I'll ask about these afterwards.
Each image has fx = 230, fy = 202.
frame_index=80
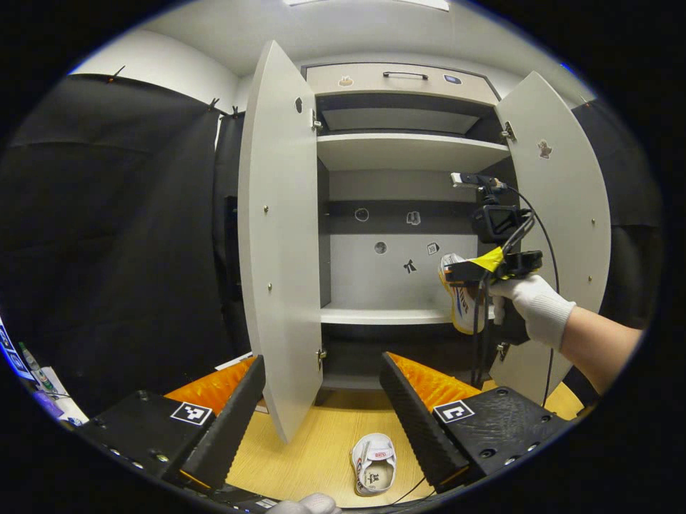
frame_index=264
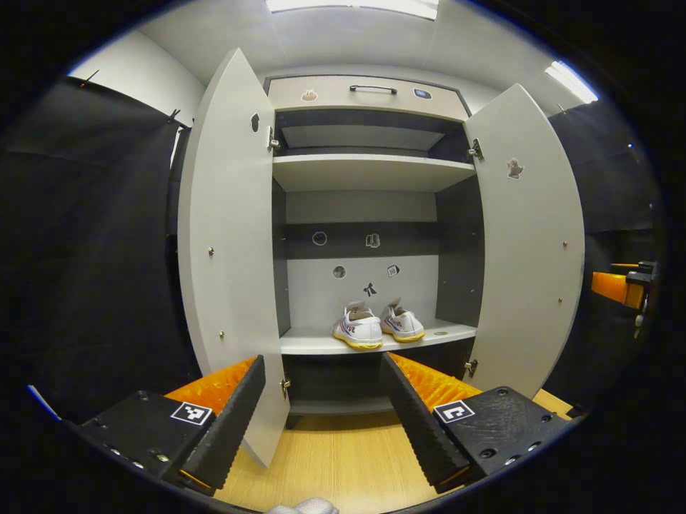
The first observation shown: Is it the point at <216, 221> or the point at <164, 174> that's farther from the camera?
point at <216, 221>
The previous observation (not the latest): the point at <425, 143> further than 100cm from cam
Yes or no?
No.
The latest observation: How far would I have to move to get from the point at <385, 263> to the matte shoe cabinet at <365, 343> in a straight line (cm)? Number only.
35.6
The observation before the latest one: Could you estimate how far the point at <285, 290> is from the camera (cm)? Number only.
31.0
